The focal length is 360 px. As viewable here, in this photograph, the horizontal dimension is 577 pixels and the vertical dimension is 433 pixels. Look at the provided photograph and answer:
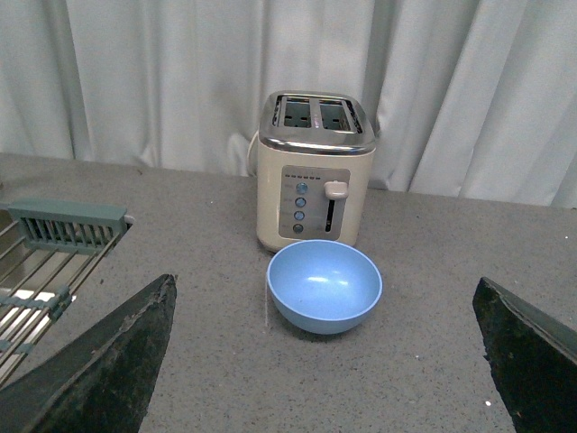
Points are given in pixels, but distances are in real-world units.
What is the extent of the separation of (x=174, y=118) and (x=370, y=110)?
14.87 inches

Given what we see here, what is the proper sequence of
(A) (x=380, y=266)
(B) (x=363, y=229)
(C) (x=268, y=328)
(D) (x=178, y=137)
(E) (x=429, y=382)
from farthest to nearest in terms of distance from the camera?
1. (D) (x=178, y=137)
2. (B) (x=363, y=229)
3. (A) (x=380, y=266)
4. (C) (x=268, y=328)
5. (E) (x=429, y=382)

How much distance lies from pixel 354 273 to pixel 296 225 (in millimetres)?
101

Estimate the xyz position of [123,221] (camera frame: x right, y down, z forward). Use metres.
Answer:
(-0.280, -0.001, 0.611)

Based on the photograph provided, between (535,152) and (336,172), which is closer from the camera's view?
(336,172)

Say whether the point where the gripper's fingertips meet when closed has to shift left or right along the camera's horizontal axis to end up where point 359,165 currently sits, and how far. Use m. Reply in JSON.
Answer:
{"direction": "right", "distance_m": 0.077}

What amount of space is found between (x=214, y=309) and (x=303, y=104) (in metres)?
0.343

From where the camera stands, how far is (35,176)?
716mm

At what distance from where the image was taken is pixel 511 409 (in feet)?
0.277

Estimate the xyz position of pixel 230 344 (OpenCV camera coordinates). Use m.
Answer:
(-0.065, 0.137, 0.404)

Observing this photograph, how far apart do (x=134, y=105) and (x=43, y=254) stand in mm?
323

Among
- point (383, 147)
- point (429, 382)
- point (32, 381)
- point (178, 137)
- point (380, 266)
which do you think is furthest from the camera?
point (178, 137)

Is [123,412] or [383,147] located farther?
[383,147]

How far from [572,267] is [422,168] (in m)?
0.290

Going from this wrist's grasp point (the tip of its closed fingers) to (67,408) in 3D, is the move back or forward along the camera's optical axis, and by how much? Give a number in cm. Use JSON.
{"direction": "back", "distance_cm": 4.3}

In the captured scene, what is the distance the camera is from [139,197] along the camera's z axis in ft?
2.179

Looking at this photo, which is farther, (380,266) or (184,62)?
(184,62)

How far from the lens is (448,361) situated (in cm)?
40.3

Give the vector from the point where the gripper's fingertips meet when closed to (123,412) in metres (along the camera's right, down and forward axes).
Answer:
(-0.045, 0.022, -0.027)

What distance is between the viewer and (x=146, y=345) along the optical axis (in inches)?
3.23

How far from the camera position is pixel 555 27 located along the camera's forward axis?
0.553 m

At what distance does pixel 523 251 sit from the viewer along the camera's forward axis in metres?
0.591

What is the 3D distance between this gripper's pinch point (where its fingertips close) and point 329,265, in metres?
0.389

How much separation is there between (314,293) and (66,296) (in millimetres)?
336

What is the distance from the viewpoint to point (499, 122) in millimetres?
642

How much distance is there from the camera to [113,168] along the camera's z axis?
2.488 ft

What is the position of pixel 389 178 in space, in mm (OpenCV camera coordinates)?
(201, -87, 716)
